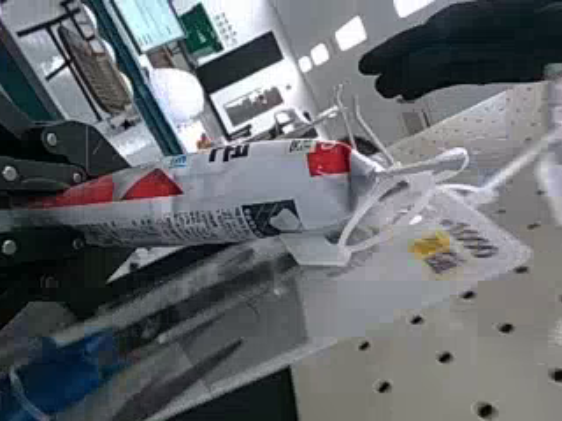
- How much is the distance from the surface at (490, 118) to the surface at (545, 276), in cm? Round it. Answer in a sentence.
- The straight-line distance between the surface at (490, 118) and the surface at (545, 276) is 30 cm.
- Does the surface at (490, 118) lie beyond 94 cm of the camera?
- No.
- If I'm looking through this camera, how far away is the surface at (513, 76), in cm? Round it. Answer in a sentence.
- The range from the camera to the surface at (513, 76) is 25 cm.
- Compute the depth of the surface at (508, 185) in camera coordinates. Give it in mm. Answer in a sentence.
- The camera is separated from the surface at (508, 185) by 267 mm.
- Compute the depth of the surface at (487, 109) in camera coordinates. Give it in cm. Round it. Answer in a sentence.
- The camera sees the surface at (487, 109) at a depth of 45 cm.
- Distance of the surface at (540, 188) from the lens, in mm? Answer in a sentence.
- Relative to the camera, the surface at (540, 188) sits at a depth of 245 mm.
